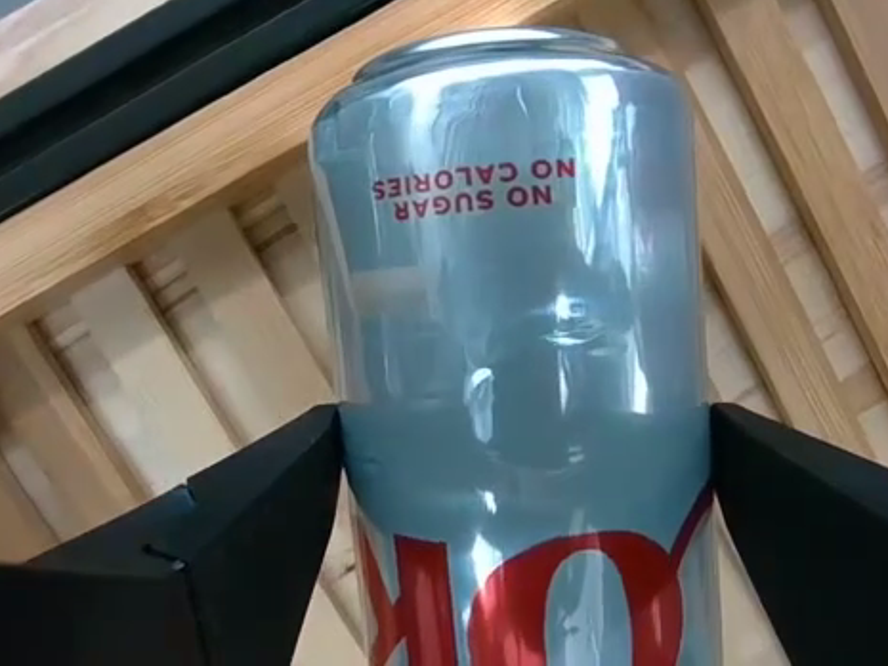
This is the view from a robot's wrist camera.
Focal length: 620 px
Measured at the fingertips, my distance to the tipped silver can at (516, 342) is 3 cm.
